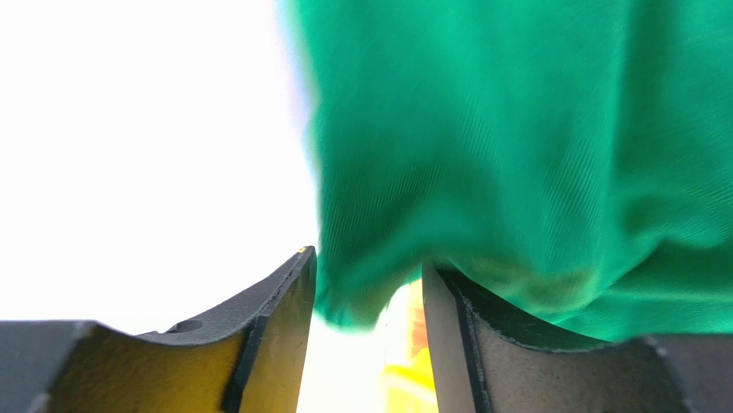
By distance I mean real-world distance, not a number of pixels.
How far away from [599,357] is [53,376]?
53mm

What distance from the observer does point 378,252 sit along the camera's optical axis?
136mm

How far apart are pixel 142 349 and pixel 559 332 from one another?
7.0cm

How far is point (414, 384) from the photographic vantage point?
0.842 ft

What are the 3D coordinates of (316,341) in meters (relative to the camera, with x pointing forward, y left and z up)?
(0.312, 0.046, -0.110)

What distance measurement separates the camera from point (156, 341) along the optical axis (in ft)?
0.139

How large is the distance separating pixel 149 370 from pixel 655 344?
0.053 m

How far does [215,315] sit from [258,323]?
1.1cm

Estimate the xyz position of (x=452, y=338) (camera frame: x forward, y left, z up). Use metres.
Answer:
(0.096, -0.021, -0.033)

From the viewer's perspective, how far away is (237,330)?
67 millimetres

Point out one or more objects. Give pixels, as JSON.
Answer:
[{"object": "green t-shirt", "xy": [516, 129]}]

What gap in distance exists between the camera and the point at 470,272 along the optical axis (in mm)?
140

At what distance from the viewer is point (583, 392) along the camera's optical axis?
0.044 m

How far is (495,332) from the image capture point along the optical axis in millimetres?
70

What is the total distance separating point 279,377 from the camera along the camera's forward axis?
9.1cm
